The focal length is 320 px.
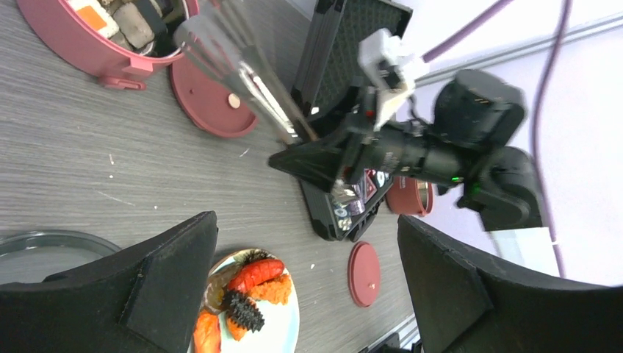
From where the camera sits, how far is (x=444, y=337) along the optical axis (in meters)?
0.097

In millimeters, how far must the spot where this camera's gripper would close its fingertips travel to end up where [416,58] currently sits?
193

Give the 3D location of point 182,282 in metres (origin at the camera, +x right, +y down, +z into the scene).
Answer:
(-0.044, 0.036, 0.109)

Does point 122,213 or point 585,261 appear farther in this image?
point 585,261

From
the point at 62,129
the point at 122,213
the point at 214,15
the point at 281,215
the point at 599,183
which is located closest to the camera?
the point at 214,15

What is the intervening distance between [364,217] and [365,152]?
0.374 meters

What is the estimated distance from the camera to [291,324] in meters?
0.479

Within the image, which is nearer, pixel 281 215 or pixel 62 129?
pixel 62 129

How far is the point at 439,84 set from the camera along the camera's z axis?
39.27 inches

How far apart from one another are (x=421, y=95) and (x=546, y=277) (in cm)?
105.0

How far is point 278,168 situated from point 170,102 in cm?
16.1

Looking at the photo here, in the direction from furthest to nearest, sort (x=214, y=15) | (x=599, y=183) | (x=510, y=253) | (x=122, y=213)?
(x=599, y=183), (x=510, y=253), (x=122, y=213), (x=214, y=15)

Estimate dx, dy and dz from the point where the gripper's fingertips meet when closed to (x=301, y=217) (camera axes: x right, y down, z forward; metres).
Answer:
(-0.015, 0.051, 0.417)

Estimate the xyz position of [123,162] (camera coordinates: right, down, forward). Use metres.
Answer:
(-0.198, -0.017, 0.331)

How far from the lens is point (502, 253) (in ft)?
1.177

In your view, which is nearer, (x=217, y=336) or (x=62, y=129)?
(x=62, y=129)

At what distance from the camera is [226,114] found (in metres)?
0.448

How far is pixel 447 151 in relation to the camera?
32.0cm

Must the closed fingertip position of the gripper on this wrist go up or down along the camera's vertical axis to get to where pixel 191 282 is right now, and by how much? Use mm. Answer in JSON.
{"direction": "down", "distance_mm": 21}

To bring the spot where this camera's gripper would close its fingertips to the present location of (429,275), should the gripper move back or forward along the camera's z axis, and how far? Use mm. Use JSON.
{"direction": "back", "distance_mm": 41}

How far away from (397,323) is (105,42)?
0.863 meters

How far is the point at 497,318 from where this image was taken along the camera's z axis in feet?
0.227

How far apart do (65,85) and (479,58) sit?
979 millimetres

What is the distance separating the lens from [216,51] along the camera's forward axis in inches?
10.42

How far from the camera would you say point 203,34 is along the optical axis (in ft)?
0.849

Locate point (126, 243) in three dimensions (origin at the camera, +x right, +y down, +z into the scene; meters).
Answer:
(-0.189, 0.066, 0.323)

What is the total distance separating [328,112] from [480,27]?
2.260 feet
